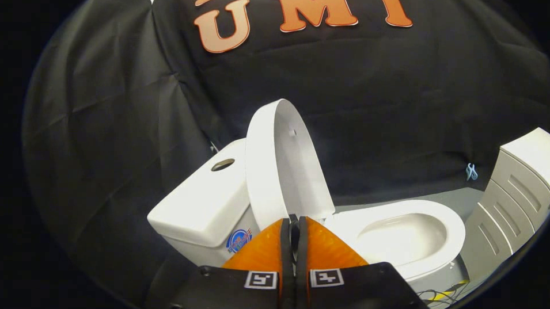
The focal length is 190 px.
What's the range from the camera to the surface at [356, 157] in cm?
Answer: 101.3
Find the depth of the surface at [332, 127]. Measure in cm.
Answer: 95.0
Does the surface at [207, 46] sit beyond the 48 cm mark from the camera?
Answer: yep
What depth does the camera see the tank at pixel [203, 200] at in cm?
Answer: 25.9
